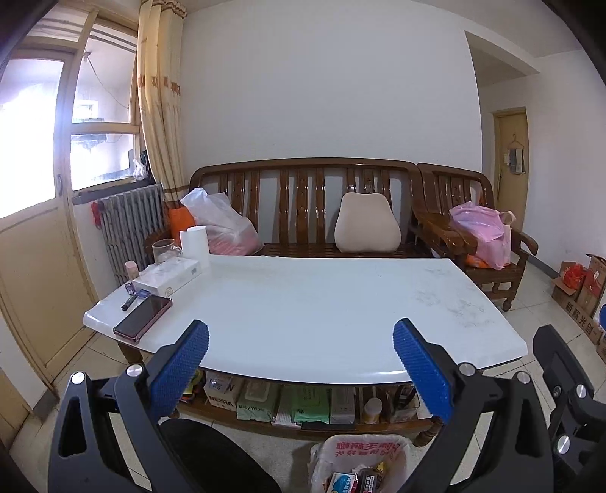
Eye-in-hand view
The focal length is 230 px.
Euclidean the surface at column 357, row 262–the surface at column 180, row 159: 1.50 metres
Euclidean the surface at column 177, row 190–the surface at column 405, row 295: 1.56 metres
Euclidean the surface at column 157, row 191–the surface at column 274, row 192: 0.83 metres
